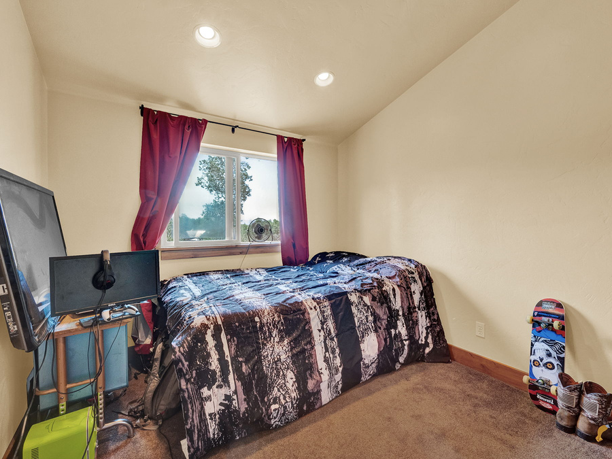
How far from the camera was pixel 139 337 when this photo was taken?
1.70m

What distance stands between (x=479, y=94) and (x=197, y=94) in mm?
2383

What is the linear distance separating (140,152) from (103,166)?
31cm

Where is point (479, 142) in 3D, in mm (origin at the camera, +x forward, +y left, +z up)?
(2170, -1414, 705)

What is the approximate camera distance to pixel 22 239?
1.30 meters

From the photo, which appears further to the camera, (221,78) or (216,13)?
(221,78)

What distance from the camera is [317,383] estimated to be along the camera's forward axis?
1.74m

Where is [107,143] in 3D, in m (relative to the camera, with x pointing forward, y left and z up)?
(2.40, 1.69, 0.73)

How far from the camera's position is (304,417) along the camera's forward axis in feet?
5.46

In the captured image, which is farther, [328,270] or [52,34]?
[328,270]

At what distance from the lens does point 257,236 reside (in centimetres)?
305

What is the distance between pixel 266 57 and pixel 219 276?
193 cm

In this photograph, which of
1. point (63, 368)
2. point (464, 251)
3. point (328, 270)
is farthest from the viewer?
point (328, 270)

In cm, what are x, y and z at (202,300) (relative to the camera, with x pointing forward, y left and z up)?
(179, 66, -46)

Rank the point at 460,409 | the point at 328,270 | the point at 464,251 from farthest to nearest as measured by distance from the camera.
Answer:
the point at 328,270 → the point at 464,251 → the point at 460,409

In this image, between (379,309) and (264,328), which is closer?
(264,328)

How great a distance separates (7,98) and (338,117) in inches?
102

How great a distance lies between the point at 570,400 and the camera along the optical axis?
151 centimetres

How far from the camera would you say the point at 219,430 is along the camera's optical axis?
4.67ft

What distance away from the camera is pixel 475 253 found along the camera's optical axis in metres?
2.20

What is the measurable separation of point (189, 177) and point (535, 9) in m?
3.05

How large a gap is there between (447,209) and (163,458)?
8.48ft

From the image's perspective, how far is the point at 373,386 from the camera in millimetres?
1965
